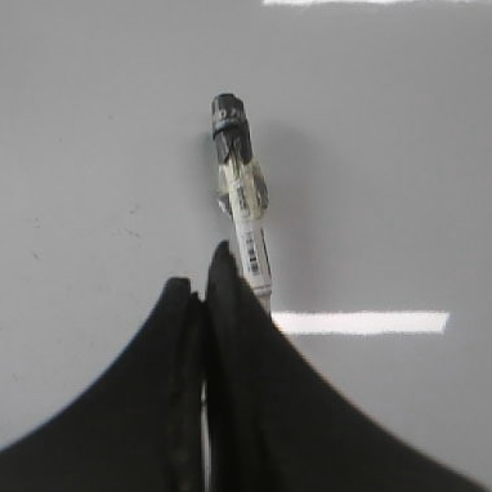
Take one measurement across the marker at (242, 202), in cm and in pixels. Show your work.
Physical span ≈ 2.7 cm
Opposite edges: (221, 205), (267, 200)
Span in pixels = √((267 − 221)² + (205 − 200)²) = 46 px
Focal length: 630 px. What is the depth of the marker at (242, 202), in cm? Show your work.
Depth = focal length × physical span / span in pixels = 630 × 2.7 / 46 = 37.0 cm
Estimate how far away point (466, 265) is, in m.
0.372
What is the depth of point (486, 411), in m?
0.350
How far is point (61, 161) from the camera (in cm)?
38.3
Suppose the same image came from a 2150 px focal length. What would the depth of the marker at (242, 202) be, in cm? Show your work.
Depth = focal length × physical span / span in pixels = 2150 × 2.7 / 46 = 126.2 cm
